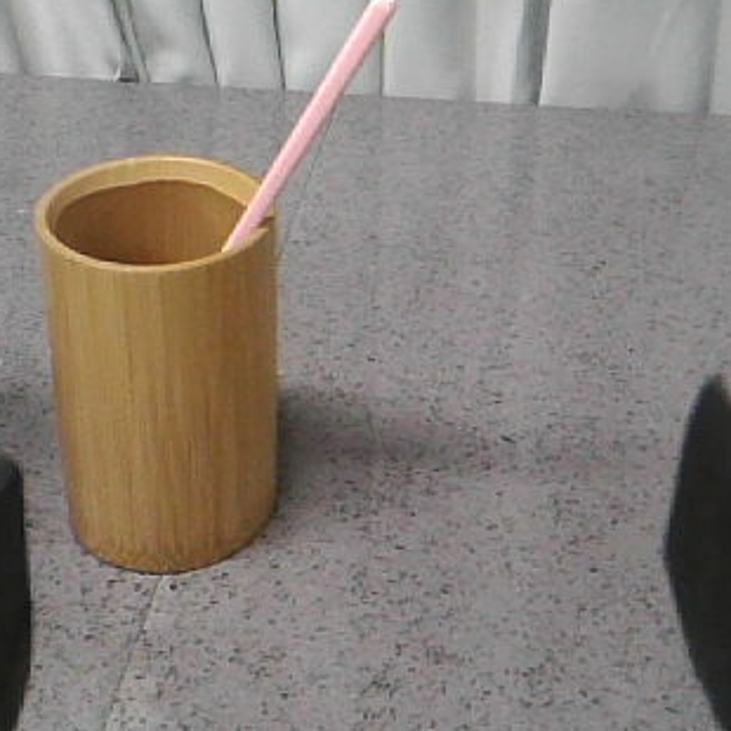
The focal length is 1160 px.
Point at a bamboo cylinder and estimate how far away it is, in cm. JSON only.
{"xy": [161, 317], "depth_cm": 36.8}
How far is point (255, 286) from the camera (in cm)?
38.6
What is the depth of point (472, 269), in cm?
61.1
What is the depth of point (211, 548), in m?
0.42
